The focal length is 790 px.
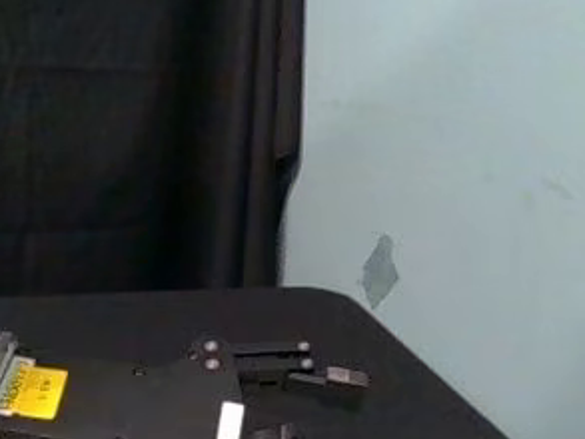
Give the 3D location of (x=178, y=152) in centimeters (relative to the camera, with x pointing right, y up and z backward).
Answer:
(-13.8, 7.9, -95.3)

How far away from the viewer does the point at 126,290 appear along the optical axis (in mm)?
966

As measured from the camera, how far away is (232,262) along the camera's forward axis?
97.1cm

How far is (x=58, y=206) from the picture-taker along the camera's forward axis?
2.935ft

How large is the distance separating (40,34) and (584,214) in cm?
58.6

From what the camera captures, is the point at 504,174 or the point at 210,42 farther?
the point at 210,42

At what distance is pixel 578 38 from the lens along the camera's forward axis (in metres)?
0.518

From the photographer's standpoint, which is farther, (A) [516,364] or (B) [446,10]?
(B) [446,10]

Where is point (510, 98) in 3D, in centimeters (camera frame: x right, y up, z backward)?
(15.4, 8.5, -58.1)

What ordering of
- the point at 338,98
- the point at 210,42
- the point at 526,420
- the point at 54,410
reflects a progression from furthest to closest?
the point at 210,42, the point at 338,98, the point at 526,420, the point at 54,410

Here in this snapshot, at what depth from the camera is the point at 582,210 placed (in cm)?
51.6

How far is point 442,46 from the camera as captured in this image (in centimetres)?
65.8

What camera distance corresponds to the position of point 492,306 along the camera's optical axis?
1.973 ft

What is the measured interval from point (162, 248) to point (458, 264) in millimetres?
444

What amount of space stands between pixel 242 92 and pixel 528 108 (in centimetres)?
41.8

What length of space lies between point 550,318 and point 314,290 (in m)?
0.317

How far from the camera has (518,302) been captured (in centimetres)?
57.4

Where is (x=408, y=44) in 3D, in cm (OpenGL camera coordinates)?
(9.9, 15.0, -70.7)

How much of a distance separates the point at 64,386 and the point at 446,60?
1.495ft

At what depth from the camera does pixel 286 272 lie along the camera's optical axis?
38.89 inches

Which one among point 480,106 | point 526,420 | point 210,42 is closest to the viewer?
point 526,420

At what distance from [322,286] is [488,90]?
34.6cm

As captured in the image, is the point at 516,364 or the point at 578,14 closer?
the point at 578,14
